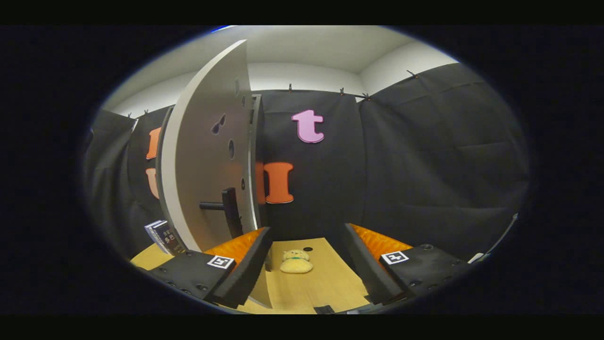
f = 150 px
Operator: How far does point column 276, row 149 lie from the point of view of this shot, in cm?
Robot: 92.9
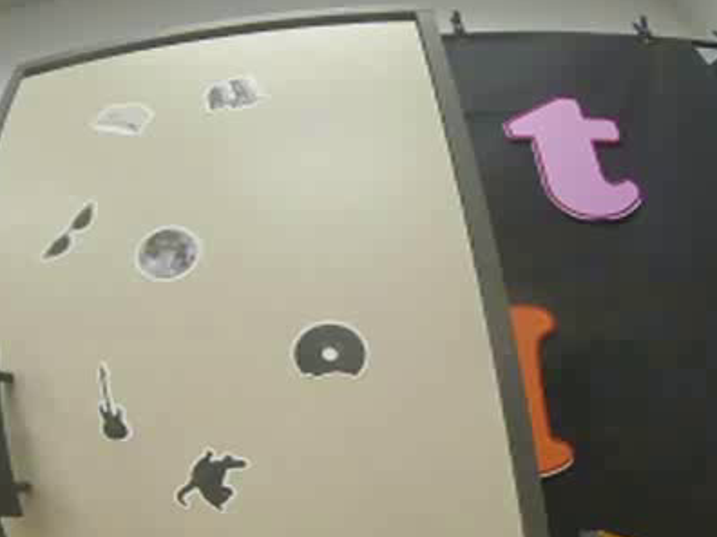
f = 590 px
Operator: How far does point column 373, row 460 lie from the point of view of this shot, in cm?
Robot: 32.7
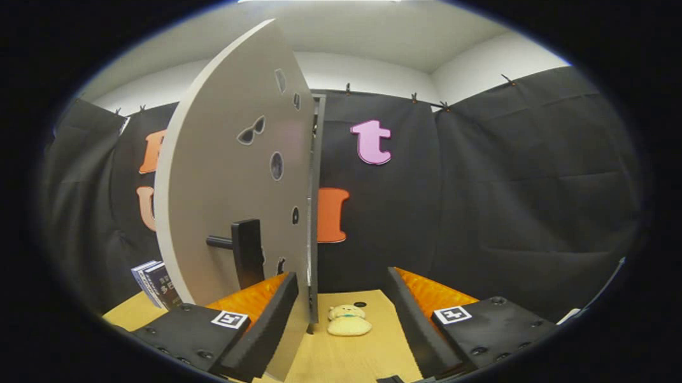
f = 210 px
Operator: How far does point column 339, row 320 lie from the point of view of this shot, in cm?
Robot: 64.7
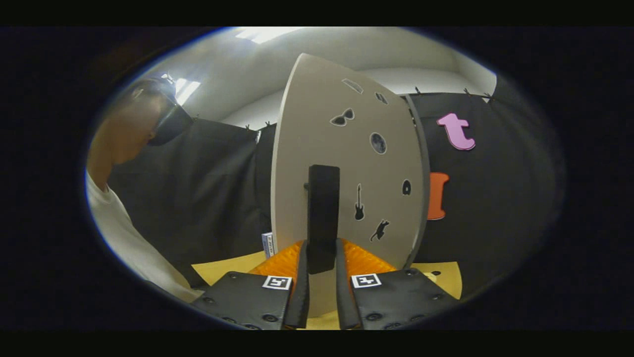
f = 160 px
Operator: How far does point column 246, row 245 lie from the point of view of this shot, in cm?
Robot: 137.7
